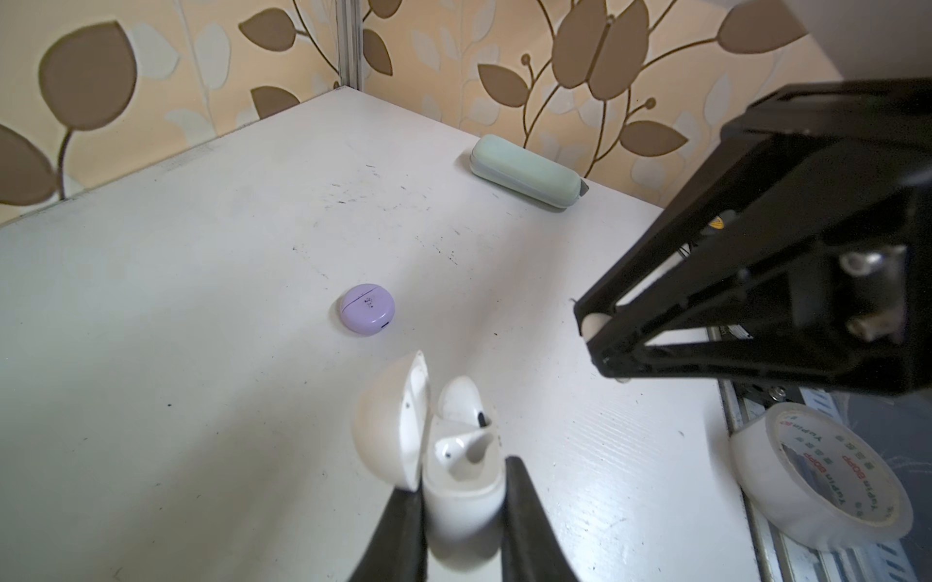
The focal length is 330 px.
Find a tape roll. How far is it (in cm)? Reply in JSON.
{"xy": [820, 498], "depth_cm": 23.7}
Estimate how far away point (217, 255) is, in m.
0.33
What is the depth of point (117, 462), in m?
0.21
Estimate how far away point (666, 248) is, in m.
0.11
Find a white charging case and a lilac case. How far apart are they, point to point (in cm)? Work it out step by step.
White charging case: pixel (454, 461), depth: about 8.3 cm
Lilac case: pixel (367, 306), depth: about 30.0 cm
Offset across the image: about 9.2 cm
Depth offset = 30.0 - 8.3 = 21.7 cm
Distance = sqrt(offset across the image^2 + depth offset^2) = sqrt(9.2^2 + 21.7^2) = 23.6 cm
